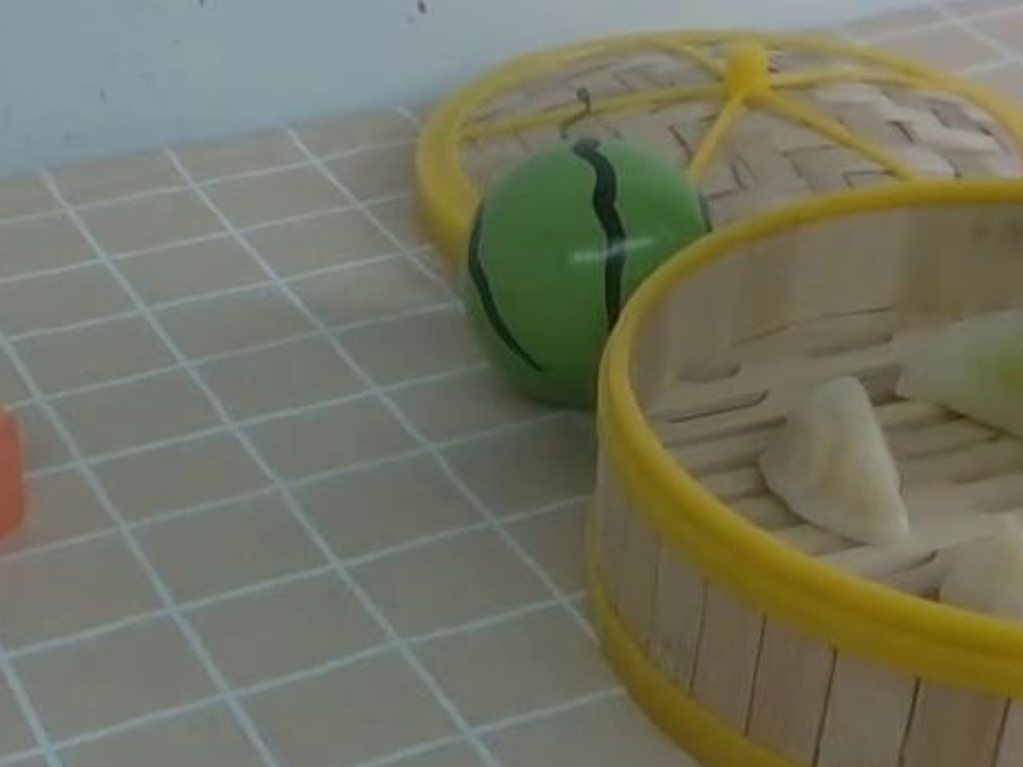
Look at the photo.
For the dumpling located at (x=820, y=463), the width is 1.2 in.
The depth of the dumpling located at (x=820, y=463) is 19.8 in.
